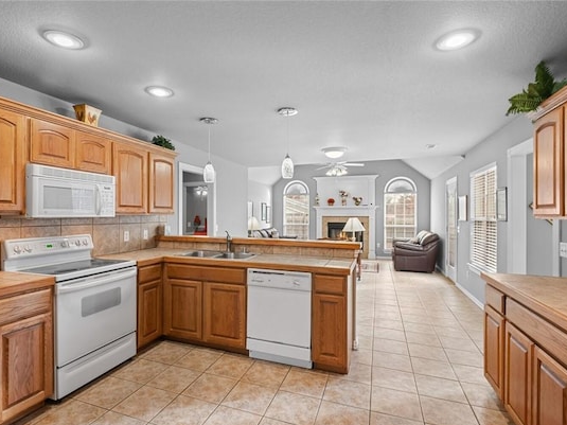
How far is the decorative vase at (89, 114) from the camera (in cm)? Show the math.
Opposite edges: (72, 106), (100, 116)
True size ~ 26.4 cm
Size in pixels = sqrt((100 - 72)**2 + (116 - 106)**2) = 30 px
Focal length ~ 320 px
Depth = focal length * true size / size in pixels = 320 * 26.4 / 30 = 281.6 cm
